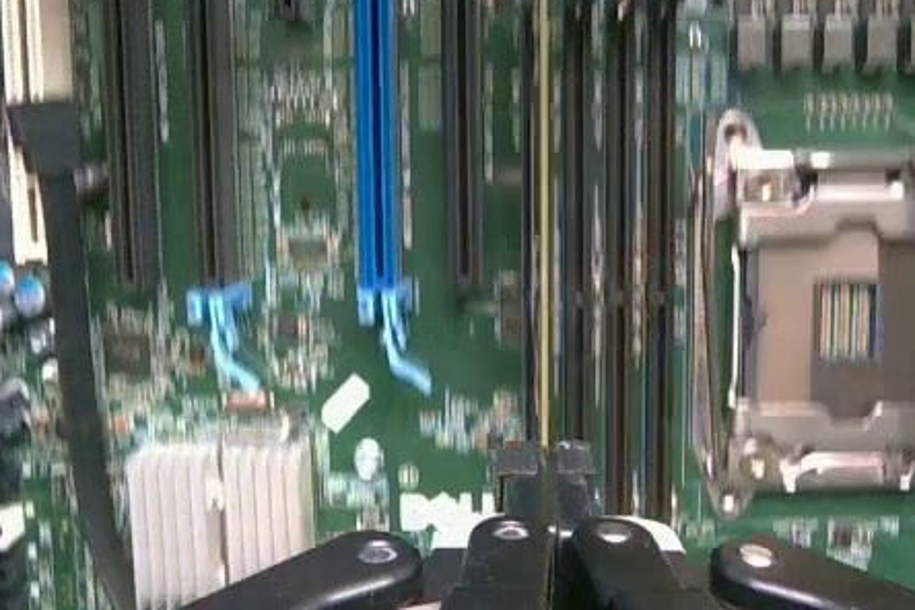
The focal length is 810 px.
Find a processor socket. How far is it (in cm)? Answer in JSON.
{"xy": [848, 380], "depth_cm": 20.4}
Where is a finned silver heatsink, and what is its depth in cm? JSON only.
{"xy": [221, 510], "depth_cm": 20.3}
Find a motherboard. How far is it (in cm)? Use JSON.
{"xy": [555, 83], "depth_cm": 20.0}
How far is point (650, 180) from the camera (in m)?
0.201
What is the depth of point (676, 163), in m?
0.202
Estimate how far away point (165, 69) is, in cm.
20.2
